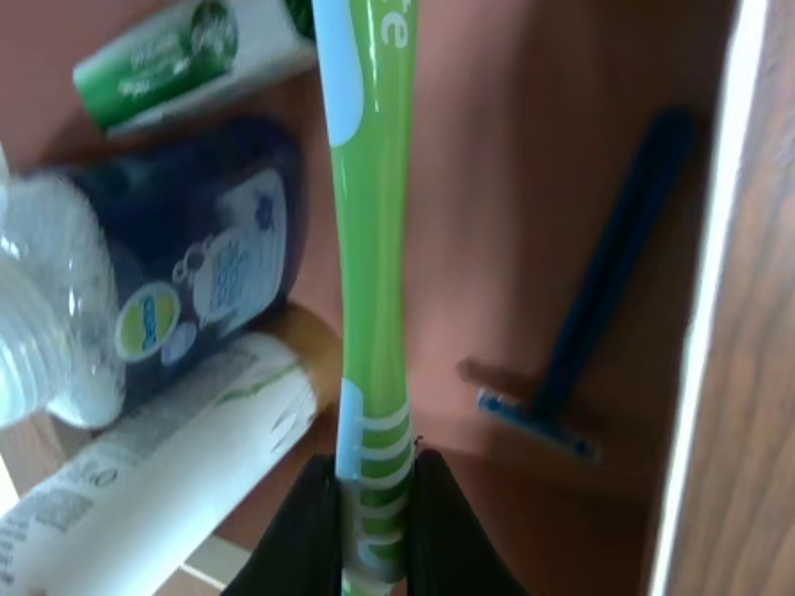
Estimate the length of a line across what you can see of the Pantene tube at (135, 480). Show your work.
Physical span ≈ 4.3 cm
Endpoints: (102, 438), (191, 551)
Span in the image = √((191 − 102)² + (551 − 438)²) = 144 px
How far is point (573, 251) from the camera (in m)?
0.183
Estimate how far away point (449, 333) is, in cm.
21.7
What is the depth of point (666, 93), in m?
0.154
